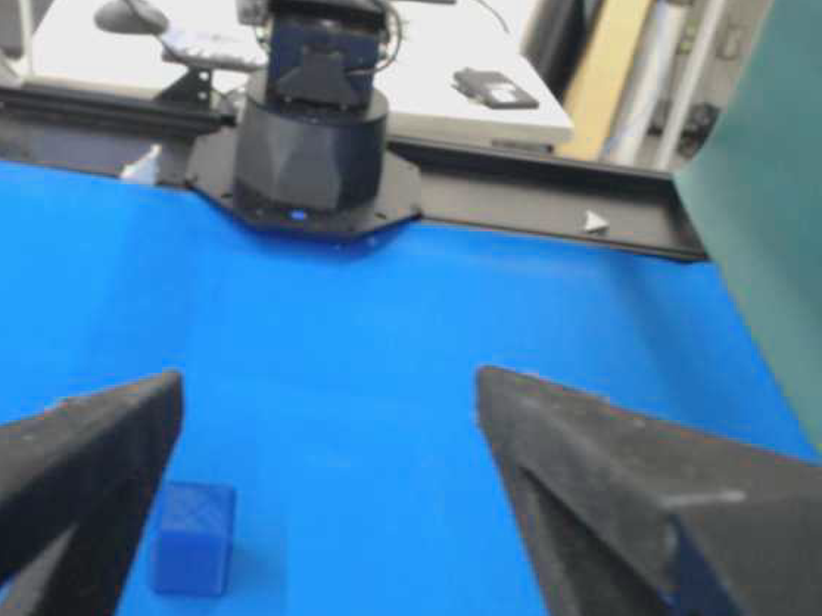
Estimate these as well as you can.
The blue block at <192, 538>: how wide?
Side to side, the width of the blue block at <192, 538> is about 3.6 cm.

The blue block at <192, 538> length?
In real life, the blue block at <192, 538> is about 5.5 cm long.

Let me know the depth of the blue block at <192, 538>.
From the lens, the blue block at <192, 538> is about 46.5 cm away.

